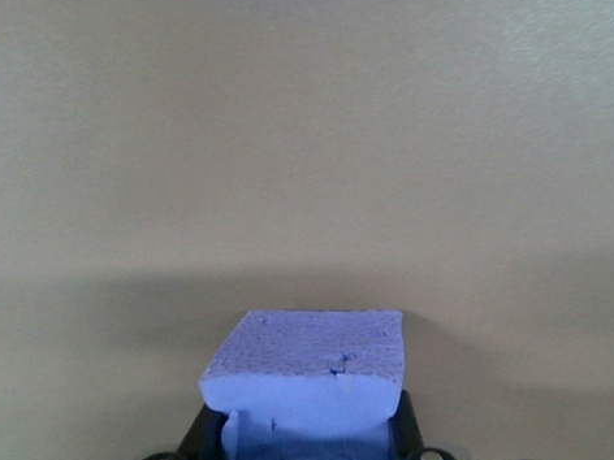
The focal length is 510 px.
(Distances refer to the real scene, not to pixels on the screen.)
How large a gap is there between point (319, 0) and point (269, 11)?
0.019 meters

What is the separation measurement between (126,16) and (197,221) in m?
0.085

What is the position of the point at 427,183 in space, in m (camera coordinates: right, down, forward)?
(0.045, -0.017, 0.187)

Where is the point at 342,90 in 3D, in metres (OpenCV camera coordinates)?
(0.014, -0.052, 0.188)

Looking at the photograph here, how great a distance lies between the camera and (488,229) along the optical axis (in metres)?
0.184

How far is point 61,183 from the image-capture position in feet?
0.713

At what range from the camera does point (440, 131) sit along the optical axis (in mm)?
183

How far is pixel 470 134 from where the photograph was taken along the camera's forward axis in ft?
0.595

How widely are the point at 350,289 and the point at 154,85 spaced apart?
112 mm

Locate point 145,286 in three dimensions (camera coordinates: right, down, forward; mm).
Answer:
(-68, 24, 216)

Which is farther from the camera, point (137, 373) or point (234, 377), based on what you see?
point (137, 373)

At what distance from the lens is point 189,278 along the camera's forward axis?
0.211 metres

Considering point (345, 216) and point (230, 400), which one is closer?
point (230, 400)

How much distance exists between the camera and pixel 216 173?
203 millimetres

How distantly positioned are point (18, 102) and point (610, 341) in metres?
0.254

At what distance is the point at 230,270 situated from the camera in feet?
0.680

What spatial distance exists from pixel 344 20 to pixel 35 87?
0.427 ft

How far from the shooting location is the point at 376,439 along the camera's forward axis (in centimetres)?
13.5

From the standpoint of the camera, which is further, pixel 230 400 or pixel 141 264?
pixel 141 264

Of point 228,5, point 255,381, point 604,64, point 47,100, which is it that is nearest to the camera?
point 255,381

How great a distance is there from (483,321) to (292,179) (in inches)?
3.61

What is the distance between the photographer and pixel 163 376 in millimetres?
220

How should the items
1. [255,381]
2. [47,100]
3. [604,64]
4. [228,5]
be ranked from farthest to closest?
1. [47,100]
2. [228,5]
3. [604,64]
4. [255,381]
